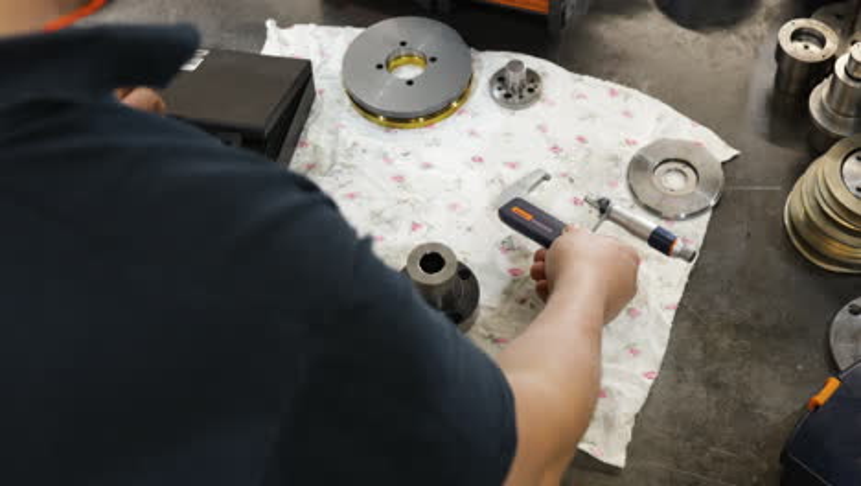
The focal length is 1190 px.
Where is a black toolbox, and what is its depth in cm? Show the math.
Pixel: (245, 100)
Endpoints: (170, 85), (308, 111)
Size in the image = sqrt((308 - 170)^2 + (111 - 85)^2) = 140 px
Actual size ≈ 19.6 cm
Distance = focal length * actual size / size in the image = 1190 * 19.6 / 140 = 166.6 cm
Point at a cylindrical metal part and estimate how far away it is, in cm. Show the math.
Pixel: (444, 282)
Endpoints: (416, 247), (473, 323)
Size in the image = sqrt((473 - 416)^2 + (323 - 247)^2) = 95 px
Actual size ≈ 12.0 cm
Distance = focal length * actual size / size in the image = 1190 * 12.0 / 95 = 150.3 cm
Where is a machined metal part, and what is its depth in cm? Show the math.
Pixel: (401, 85)
Endpoints: (343, 76), (471, 67)
Size in the image = sqrt((471 - 343)^2 + (76 - 67)^2) = 128 px
Actual size ≈ 19.0 cm
Distance = focal length * actual size / size in the image = 1190 * 19.0 / 128 = 176.6 cm
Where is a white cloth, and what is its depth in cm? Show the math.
Pixel: (477, 172)
Endpoints: (267, 39), (676, 308)
Size in the image = sqrt((676 - 267)^2 + (308 - 39)^2) = 490 px
Actual size ≈ 69.2 cm
Distance = focal length * actual size / size in the image = 1190 * 69.2 / 490 = 168.1 cm
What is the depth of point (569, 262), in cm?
146.8
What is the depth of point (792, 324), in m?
1.54
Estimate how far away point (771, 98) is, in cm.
171.5
